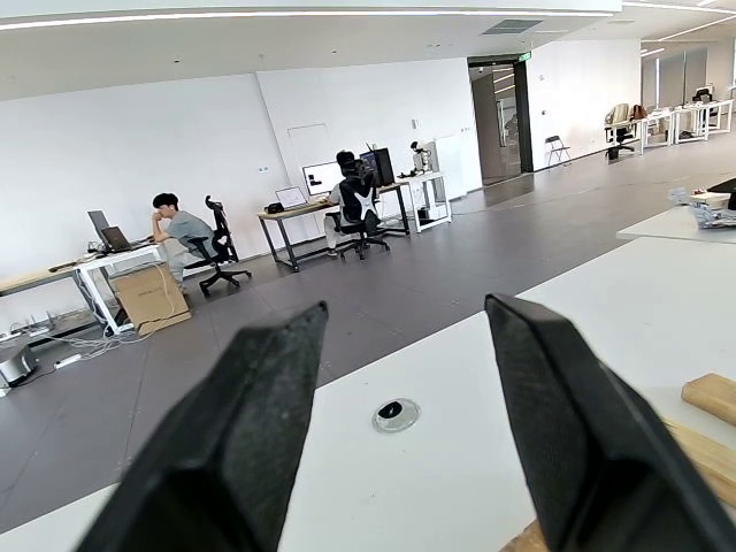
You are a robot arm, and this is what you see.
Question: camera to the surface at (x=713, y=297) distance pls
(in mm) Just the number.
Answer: 480

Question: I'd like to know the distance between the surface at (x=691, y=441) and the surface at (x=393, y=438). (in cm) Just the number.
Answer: 25.6

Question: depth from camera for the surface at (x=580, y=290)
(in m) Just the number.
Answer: 0.584

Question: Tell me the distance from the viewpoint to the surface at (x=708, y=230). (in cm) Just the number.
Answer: 71.9

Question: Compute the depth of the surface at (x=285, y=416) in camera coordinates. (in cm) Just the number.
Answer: 7.1

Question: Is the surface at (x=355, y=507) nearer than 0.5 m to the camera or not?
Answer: yes

